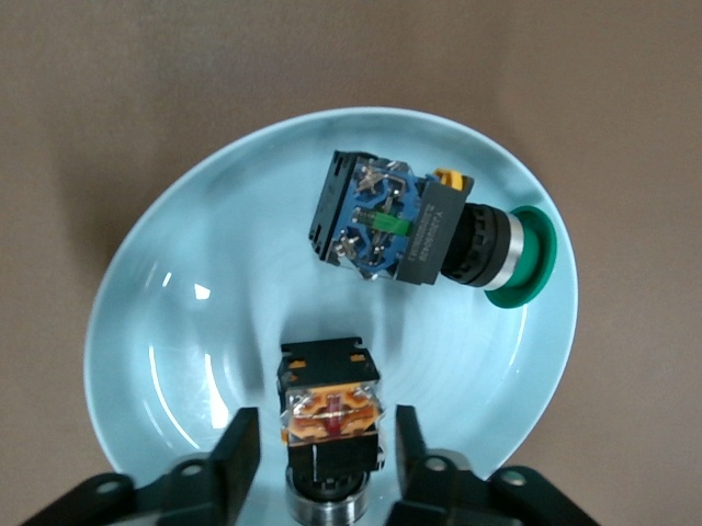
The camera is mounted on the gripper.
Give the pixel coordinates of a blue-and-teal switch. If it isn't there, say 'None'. (422, 224)
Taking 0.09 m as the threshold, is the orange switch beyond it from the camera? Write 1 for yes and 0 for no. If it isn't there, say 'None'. 1
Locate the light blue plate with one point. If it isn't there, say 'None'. (165, 362)
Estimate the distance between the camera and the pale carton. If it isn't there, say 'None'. None
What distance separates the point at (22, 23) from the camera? 0.11 m or so.
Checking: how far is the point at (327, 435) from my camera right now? Approximately 0.15 m.
